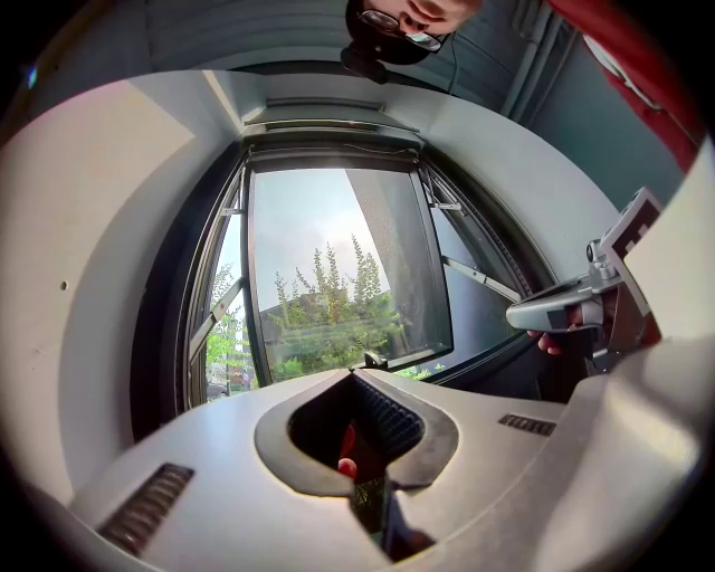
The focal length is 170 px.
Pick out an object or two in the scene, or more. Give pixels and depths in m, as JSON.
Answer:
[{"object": "dark bar", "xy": [333, 153], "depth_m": 0.524}]

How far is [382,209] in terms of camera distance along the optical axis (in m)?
0.610

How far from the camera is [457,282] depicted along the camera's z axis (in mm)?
568

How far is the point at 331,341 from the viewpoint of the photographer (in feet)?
1.726

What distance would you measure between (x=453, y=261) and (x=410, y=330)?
0.292m

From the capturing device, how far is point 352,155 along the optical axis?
546 mm

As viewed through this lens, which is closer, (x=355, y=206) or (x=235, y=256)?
(x=235, y=256)

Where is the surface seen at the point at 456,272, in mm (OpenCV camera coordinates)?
(373, -54, 564)

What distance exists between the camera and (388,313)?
22.95 inches

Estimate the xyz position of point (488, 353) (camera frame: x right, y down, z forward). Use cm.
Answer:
(20.1, 10.1, 20.4)

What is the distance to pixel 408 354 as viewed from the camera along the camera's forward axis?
578 millimetres

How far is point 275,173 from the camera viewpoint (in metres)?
0.520

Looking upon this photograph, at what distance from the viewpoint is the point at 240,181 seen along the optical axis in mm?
426

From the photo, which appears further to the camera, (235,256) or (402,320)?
(402,320)

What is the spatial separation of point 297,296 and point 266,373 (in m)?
0.262

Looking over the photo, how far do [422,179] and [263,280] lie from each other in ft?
2.362

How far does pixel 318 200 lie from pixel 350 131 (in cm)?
30.8
